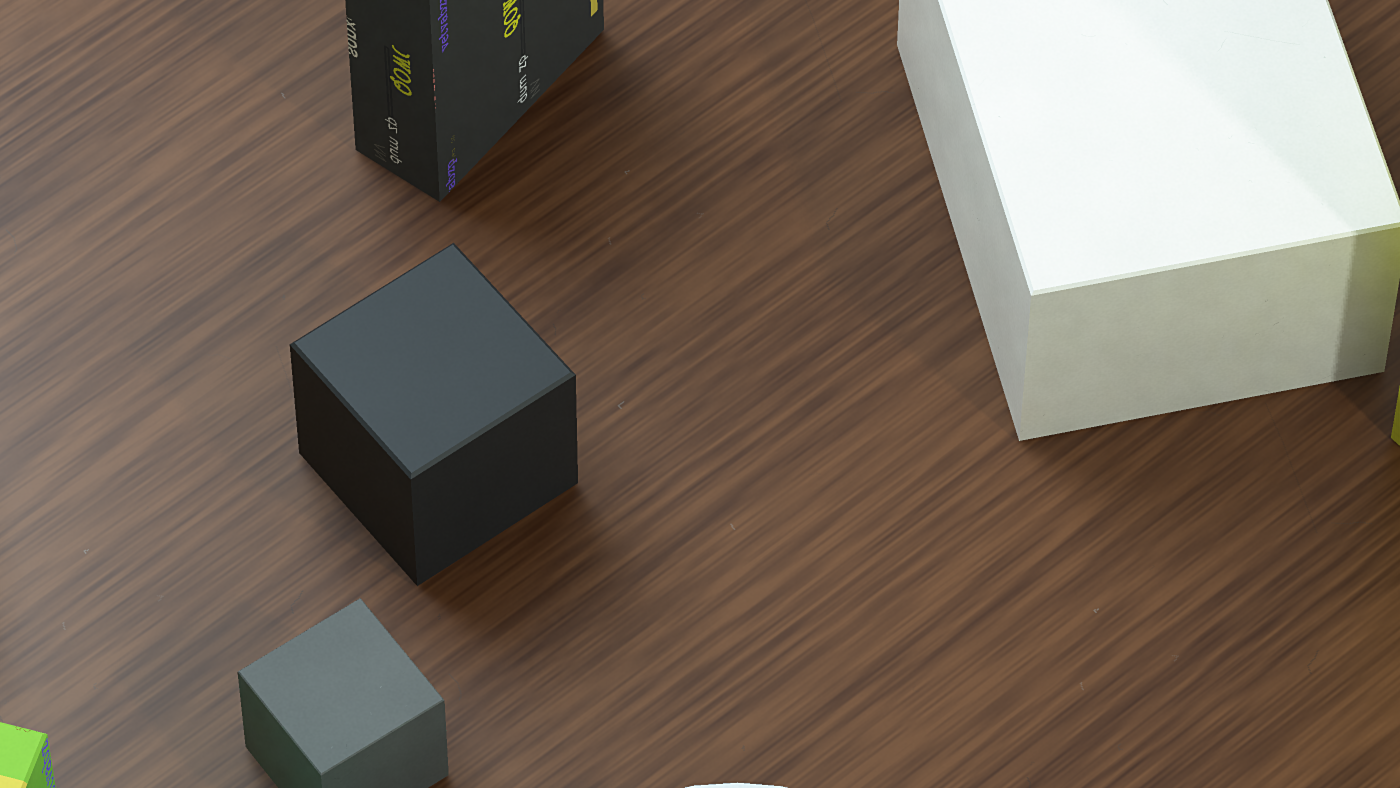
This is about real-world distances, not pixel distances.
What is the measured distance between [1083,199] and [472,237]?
16.1 centimetres

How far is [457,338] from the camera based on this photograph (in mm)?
1476

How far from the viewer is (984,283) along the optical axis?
1523 mm

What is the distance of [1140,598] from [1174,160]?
10.3 centimetres

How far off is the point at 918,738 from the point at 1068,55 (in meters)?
0.167

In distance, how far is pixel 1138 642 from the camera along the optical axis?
1486 mm

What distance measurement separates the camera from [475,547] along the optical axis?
1.498 meters

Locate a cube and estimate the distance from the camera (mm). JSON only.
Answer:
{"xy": [344, 709], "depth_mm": 1435}

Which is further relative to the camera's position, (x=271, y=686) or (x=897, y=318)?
(x=897, y=318)

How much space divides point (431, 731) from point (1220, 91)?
0.242 meters

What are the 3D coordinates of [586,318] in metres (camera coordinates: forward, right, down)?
(1.537, -0.027, -0.018)

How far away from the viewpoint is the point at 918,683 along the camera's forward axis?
147.9 cm

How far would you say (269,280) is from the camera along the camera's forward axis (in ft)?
5.061

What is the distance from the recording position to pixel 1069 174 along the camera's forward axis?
1.485 m

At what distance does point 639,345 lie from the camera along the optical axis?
5.027ft

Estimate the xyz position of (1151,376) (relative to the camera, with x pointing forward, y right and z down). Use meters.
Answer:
(1.506, 0.107, -0.004)
